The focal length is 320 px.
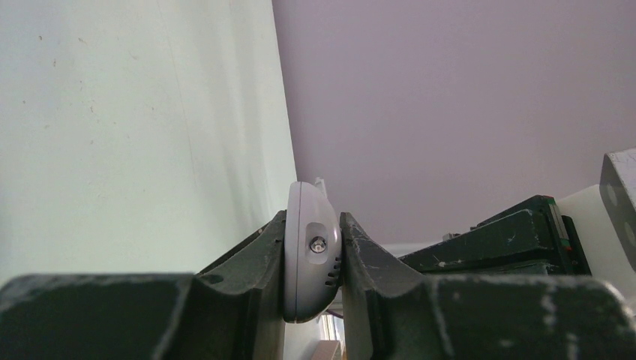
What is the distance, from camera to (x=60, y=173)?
0.24m

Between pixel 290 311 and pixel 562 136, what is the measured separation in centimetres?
84.4

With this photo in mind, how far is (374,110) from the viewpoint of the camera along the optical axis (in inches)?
31.39

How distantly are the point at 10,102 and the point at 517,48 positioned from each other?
85.0 cm

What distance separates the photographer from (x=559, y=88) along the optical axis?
706mm

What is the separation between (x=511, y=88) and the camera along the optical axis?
28.59 inches

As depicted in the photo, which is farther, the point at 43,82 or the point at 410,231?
the point at 410,231

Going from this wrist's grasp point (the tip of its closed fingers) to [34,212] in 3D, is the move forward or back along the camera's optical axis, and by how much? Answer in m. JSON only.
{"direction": "forward", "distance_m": 0.068}

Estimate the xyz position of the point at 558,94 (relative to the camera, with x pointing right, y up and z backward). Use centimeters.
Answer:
(52.8, 19.1, -70.8)

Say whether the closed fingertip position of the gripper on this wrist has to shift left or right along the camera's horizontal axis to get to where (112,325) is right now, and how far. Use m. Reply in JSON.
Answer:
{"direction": "left", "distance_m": 0.019}

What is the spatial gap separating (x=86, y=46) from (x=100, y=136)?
0.08m

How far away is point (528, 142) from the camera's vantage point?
0.74m

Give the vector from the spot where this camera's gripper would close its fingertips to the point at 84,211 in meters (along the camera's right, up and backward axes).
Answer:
(-0.185, -0.006, -0.103)

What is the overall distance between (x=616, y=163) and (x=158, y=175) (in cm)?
35.5

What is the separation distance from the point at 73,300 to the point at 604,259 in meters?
0.21

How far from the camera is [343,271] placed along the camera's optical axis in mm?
112

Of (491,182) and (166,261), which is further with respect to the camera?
(491,182)

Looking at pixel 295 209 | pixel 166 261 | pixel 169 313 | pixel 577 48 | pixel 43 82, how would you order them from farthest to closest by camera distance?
1. pixel 577 48
2. pixel 166 261
3. pixel 43 82
4. pixel 295 209
5. pixel 169 313

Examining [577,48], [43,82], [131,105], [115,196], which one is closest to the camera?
[43,82]

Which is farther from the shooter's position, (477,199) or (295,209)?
(477,199)

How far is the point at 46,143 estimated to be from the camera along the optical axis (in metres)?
0.23

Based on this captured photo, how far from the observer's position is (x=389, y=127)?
0.80 m

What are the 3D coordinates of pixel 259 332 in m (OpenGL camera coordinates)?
(-0.013, -0.032, -0.067)

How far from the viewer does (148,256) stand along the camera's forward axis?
12.30 inches

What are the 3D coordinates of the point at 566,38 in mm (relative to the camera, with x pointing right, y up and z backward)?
(531, 306, -689)

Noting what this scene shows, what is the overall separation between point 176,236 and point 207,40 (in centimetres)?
28.4

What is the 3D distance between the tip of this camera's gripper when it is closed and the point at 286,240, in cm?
4.6
